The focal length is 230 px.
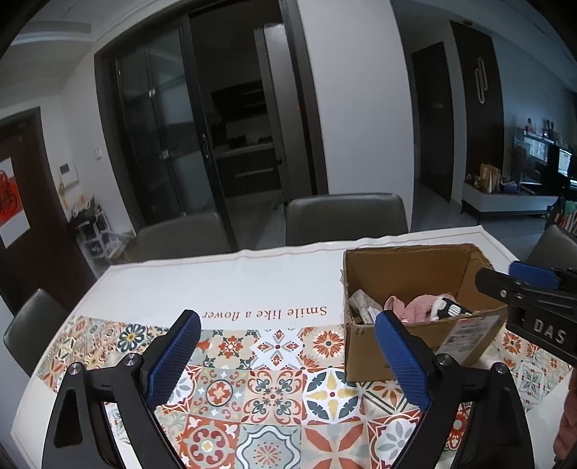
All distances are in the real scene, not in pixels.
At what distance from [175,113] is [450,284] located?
1.694 metres

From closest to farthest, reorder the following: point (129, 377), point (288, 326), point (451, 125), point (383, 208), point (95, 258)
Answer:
point (129, 377)
point (288, 326)
point (383, 208)
point (95, 258)
point (451, 125)

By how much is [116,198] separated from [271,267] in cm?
164.3

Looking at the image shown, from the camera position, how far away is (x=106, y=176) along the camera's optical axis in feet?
4.500

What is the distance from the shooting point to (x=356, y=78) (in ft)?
3.446

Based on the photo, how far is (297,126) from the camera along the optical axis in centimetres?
133.3

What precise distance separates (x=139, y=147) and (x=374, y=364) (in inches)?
74.09

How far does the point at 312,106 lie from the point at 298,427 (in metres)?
1.362

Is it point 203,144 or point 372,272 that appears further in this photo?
point 203,144

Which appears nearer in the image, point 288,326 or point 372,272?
point 372,272

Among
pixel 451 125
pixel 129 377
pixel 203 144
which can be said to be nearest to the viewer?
pixel 129 377

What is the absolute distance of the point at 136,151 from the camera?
55.31 inches

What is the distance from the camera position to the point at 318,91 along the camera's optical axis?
1.114m

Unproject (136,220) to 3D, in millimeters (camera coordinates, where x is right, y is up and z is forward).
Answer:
(-1251, 136, 1599)

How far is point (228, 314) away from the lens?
1.500 feet

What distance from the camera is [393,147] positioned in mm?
1230

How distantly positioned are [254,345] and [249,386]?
0.085 m

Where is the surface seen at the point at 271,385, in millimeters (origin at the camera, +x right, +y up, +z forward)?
(-26, -233, 299)

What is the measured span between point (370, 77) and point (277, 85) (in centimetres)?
58.8

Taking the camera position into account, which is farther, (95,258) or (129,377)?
(95,258)

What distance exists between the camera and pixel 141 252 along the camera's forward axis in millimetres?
722

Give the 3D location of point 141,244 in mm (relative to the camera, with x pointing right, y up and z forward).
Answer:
(-541, -28, 720)

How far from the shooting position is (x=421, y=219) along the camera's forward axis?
2.108 meters
